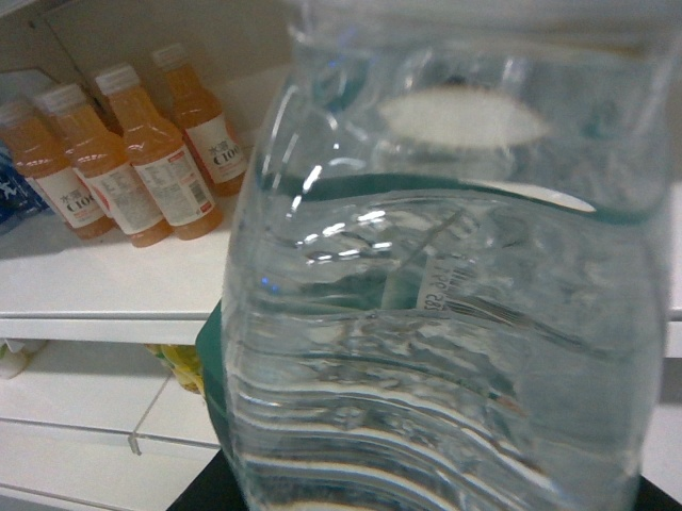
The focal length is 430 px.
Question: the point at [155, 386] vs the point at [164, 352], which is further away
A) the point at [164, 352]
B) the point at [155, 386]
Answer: B

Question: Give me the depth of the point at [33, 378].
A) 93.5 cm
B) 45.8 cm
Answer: A

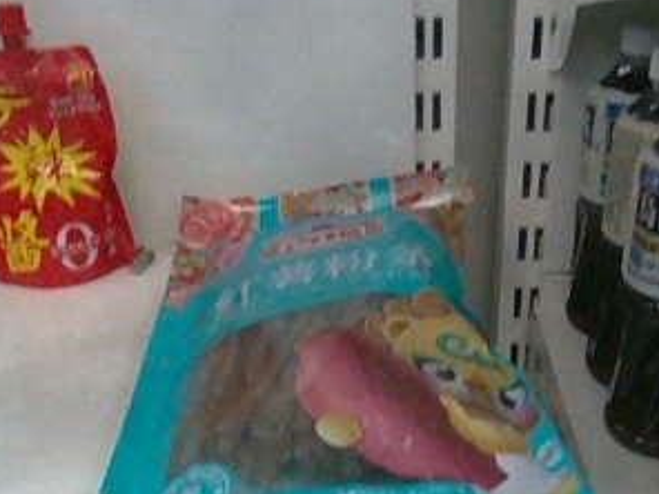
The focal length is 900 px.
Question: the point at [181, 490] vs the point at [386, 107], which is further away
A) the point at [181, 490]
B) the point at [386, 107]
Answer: B

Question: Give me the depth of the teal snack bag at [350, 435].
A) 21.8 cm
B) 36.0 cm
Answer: B

